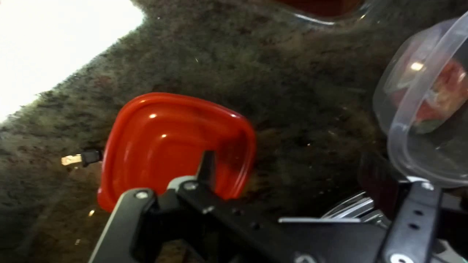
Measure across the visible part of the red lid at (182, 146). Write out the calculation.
True span ≈ 18.1 cm
Endpoints: (82, 157), (256, 139)
Apparent span = √((256 − 82)² + (157 − 139)²) = 175 px
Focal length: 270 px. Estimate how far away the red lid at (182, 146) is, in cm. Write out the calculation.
Distance from the camera = focal length × true span / apparent span = 270 × 18.1 / 175 = 27.9 cm
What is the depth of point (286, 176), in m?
0.342
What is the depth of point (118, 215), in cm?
9.5
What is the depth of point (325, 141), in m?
0.329
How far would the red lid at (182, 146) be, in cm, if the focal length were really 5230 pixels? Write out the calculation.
Distance from the camera = focal length × true span / apparent span = 5230 × 18.1 / 175 = 540.9 cm
